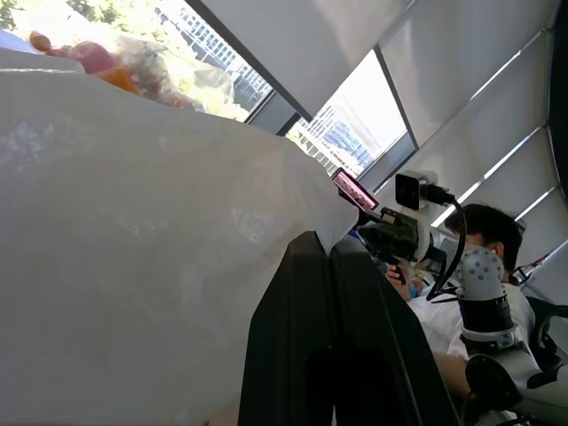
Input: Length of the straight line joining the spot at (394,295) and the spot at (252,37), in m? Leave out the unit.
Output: 1.069
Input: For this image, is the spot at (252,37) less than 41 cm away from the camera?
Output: nope
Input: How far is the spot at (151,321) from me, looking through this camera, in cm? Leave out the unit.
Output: 10.4
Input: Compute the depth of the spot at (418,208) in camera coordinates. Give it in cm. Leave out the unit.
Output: 39.8
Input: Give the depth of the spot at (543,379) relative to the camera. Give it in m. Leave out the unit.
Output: 0.365
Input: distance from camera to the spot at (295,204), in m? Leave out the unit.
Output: 0.106
